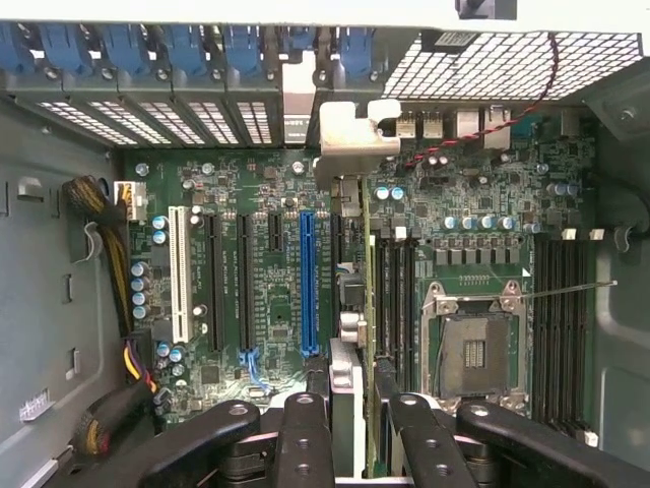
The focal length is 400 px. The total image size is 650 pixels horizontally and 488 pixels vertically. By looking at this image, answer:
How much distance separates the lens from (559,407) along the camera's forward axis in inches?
11.21

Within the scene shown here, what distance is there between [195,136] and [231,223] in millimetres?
60

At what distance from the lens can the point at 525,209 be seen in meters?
0.278

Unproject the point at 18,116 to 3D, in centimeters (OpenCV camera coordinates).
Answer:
(-12.8, -5.5, 16.6)

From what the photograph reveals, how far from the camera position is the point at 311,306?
10.49 inches

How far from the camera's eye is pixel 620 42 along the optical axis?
0.536ft

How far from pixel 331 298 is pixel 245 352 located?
66 millimetres

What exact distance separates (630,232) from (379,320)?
17.4 centimetres

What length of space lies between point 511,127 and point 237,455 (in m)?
0.262

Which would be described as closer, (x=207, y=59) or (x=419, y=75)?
(x=207, y=59)

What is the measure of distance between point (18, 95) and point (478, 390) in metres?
0.303

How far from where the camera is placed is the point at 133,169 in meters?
0.256

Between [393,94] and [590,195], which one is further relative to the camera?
[590,195]

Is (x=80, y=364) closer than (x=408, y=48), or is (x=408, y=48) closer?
(x=408, y=48)

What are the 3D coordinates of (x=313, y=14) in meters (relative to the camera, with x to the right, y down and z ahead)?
(-0.003, -0.067, 0.114)

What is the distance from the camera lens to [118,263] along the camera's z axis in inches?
9.57

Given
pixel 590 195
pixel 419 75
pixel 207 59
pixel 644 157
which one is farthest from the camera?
pixel 590 195

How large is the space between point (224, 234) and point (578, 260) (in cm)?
24.5

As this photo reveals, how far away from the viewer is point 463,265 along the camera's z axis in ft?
0.904

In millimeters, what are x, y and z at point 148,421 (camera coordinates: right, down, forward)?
(-105, 103, 238)

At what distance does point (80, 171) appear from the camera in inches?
8.43

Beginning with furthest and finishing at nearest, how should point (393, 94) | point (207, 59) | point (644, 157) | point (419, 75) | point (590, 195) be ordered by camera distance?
point (590, 195) > point (644, 157) > point (393, 94) > point (419, 75) > point (207, 59)

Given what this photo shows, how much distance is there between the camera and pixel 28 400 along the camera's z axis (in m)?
0.169
